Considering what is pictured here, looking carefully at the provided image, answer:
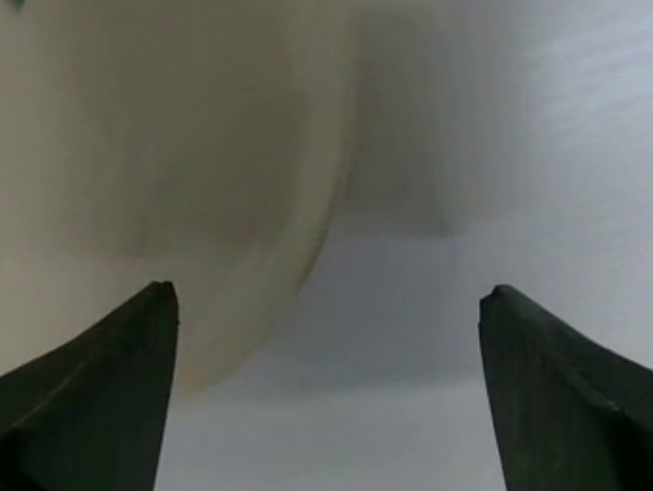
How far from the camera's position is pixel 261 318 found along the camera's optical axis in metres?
0.18

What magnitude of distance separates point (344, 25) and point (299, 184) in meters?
0.04

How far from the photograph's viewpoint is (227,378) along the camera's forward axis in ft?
0.64

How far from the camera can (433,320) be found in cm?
17.9

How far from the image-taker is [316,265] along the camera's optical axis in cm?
17.2

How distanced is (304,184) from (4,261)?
2.98 inches

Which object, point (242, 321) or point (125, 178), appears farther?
point (242, 321)

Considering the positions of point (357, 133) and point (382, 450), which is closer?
point (357, 133)

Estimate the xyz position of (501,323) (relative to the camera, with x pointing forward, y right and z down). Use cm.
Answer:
(13.1, 3.1, 1.4)

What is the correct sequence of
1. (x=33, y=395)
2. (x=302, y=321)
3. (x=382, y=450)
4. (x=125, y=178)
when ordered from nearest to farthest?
(x=33, y=395)
(x=125, y=178)
(x=302, y=321)
(x=382, y=450)

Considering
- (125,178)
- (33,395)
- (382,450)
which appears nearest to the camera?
(33,395)

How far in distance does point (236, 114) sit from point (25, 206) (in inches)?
2.18

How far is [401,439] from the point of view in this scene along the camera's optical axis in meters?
0.20

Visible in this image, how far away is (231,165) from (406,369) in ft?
0.23

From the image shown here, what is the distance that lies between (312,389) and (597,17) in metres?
0.11

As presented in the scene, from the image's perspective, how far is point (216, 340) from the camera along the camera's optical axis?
7.37 inches

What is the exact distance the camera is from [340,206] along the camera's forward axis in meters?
0.16

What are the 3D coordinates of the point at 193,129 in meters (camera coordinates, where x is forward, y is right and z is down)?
(0.153, -0.028, -0.024)

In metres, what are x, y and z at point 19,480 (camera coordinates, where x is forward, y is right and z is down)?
(0.077, -0.031, 0.024)

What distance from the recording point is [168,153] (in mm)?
157

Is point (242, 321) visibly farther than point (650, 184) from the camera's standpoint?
Yes

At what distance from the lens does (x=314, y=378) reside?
19.2cm

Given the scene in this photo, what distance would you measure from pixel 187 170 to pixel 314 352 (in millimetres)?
57
